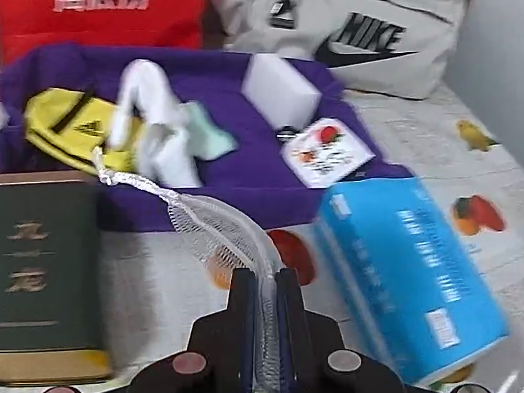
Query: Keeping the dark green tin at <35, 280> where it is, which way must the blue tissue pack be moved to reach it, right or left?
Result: left
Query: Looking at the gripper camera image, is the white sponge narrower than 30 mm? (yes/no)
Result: No.
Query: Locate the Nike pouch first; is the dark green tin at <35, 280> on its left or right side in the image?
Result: left
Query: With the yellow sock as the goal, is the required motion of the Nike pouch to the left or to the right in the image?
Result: left
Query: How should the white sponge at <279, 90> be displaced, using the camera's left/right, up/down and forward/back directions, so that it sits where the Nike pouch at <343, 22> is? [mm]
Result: 78 right; 97 up; 56 forward
